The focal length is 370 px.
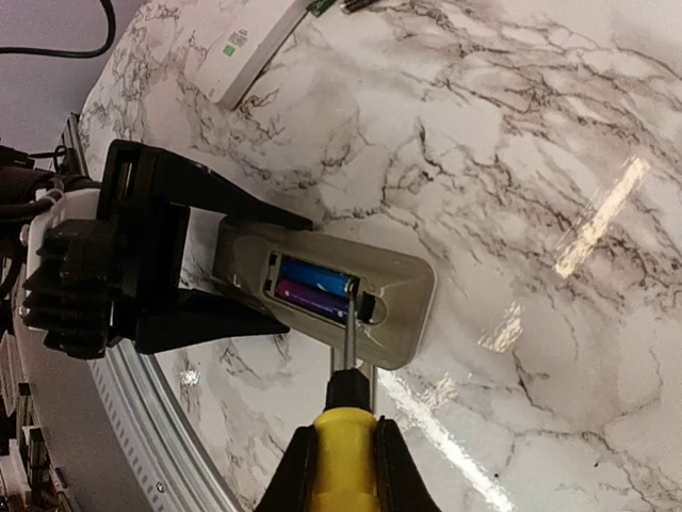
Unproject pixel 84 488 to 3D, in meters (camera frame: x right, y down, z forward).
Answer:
(-0.369, 0.348, 0.382)

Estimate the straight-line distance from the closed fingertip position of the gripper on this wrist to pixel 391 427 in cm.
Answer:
1.6

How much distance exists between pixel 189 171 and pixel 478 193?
0.130m

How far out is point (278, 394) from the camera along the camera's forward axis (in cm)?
20.1

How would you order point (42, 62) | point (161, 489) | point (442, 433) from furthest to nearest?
point (42, 62)
point (161, 489)
point (442, 433)

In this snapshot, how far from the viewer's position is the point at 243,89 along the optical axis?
0.239 meters

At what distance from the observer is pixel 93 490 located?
1.182 ft

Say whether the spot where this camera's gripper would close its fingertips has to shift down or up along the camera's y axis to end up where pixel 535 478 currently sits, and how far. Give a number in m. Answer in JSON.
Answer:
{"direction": "down", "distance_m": 0.047}

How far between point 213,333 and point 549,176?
0.171 meters

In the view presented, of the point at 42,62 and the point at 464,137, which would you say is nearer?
the point at 464,137

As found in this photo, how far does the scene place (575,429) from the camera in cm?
11.8

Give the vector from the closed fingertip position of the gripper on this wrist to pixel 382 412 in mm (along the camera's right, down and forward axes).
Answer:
(22, 26, 72)

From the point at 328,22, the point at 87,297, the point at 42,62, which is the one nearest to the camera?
the point at 87,297

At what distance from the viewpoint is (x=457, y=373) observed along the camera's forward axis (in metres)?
0.149

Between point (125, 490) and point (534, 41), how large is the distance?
0.517m

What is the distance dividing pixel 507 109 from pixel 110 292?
17.1 cm

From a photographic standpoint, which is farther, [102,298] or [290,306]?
[290,306]

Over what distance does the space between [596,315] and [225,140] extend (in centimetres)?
24.7

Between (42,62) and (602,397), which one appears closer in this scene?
(602,397)

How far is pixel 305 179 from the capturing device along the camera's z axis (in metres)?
0.205

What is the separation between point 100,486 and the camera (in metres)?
0.343

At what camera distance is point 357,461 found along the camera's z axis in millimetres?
77

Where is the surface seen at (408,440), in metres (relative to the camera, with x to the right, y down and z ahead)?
(0.036, 0.088, 0.157)

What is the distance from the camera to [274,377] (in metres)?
0.204

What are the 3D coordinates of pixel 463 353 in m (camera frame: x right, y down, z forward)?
(0.057, 0.043, 0.149)

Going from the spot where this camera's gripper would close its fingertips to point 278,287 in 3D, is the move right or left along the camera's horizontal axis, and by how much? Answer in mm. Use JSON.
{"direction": "left", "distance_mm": 29}

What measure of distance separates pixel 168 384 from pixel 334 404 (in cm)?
21.9
